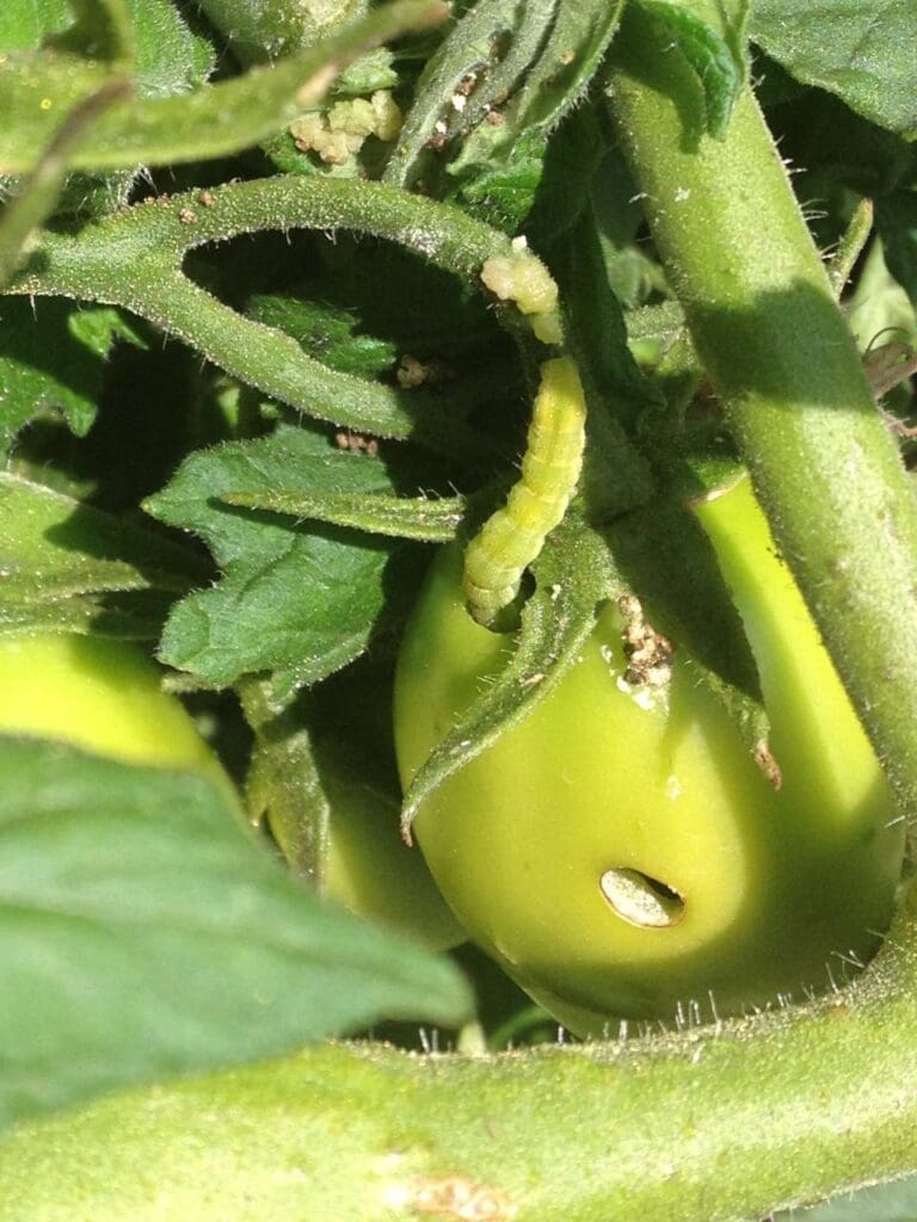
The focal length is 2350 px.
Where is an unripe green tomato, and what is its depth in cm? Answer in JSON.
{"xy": [654, 808], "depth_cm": 21.7}
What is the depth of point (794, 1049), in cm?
20.9
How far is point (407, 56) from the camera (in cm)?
21.9
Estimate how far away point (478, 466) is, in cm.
23.6
